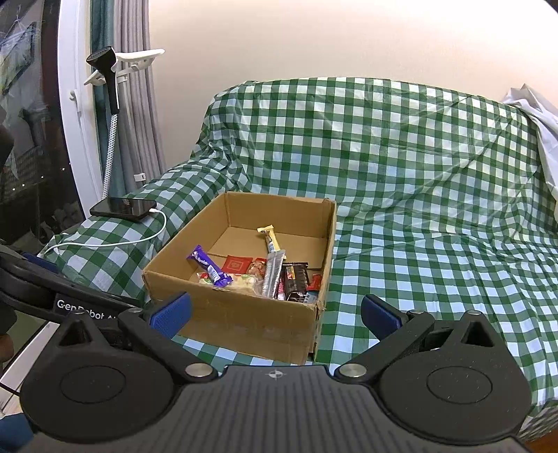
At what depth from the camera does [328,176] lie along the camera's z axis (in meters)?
0.78

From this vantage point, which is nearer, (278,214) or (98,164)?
(278,214)

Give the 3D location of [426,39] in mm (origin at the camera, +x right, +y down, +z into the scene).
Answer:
(540, -700, 626)

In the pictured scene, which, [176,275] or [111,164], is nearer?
[176,275]

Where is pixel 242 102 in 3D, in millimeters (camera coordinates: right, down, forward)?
(-116, -439, 794)

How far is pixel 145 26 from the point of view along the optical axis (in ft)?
2.61

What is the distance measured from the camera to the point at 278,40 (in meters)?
0.78

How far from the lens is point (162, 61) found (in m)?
0.92

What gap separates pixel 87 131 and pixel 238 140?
74.6 centimetres

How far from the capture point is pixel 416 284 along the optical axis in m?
0.50

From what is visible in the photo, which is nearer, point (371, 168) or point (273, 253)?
point (273, 253)

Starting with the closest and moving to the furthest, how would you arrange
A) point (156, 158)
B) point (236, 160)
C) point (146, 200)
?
point (146, 200), point (236, 160), point (156, 158)

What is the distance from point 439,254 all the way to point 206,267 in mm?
561

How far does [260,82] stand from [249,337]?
78.1cm

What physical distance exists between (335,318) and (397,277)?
19.1 centimetres

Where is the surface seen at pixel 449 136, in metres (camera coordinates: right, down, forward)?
(0.541, -0.302, 0.645)

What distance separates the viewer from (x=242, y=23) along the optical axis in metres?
0.77

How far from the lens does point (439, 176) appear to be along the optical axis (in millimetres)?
665

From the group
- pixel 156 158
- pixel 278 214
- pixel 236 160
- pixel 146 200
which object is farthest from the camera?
pixel 156 158

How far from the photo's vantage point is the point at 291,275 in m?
0.48

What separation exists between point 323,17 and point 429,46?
1.317 ft

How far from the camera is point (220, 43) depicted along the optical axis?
83.0cm

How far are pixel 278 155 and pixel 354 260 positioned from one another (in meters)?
0.41
